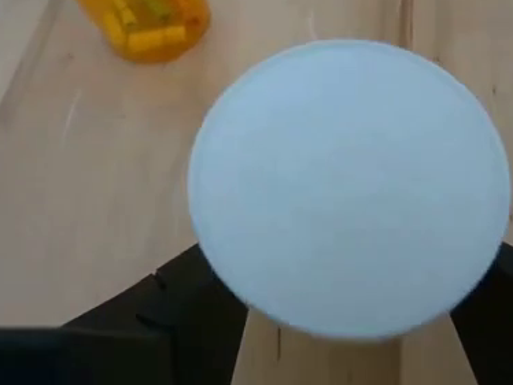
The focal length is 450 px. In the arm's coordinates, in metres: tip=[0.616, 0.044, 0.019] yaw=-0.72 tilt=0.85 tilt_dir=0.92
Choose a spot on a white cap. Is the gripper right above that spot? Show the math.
White cap: pixel (285, 307)
Going straight down, the gripper lands at: (350, 233)
Offset right in the image ≈ -0.009 m
Offset up in the image ≈ -0.026 m
Image right, in the arm's axes = (cos(yaw), sin(yaw)) = (cos(-0.72), sin(-0.72)) = (0.752, -0.659)
Image up, in the arm's axes = (-sin(yaw), cos(yaw)) = (0.659, 0.752)
Move = offset right × image right + offset up × image up = -0.009 × (0.752, -0.659) + (-0.026) × (0.659, 0.752) = (-0.024, -0.014) m
Target = tip + move = (0.616, 0.044) + (-0.024, -0.014) = (0.592, 0.030) m
Distance to move = √((-0.024)² + (-0.014)²) = 0.028 m
Lined up (within 0.02 m)? 0.028 ≥ 0.02, so no
